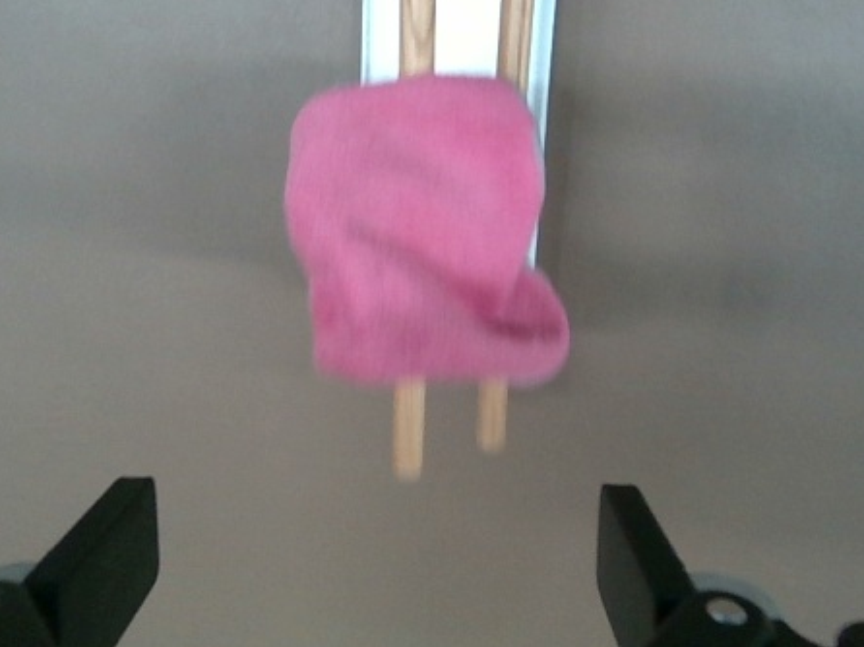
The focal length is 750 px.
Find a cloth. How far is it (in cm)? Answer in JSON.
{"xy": [413, 194], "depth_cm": 29.2}
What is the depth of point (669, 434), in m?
0.49
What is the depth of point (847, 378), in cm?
47.3
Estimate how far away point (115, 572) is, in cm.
13.1
